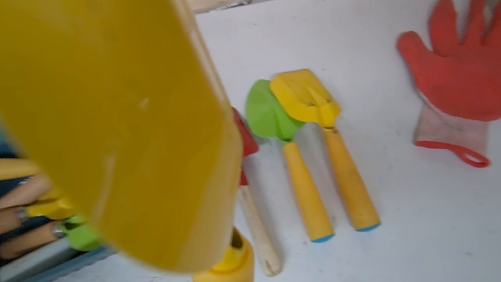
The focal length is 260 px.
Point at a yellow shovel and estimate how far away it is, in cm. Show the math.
Position in the image: (304, 98)
Edge pixels: (289, 72), (380, 222)
Apparent size = sqrt((380 - 289)**2 + (222 - 72)**2) = 175 px
Actual size ~ 20.4 cm
Depth = focal length * actual size / apparent size = 260 * 20.4 / 175 = 30.3 cm
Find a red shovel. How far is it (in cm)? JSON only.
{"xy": [271, 260], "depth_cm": 27.4}
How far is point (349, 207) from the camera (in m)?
0.278
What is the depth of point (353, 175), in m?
0.282
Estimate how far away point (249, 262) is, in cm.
7.7
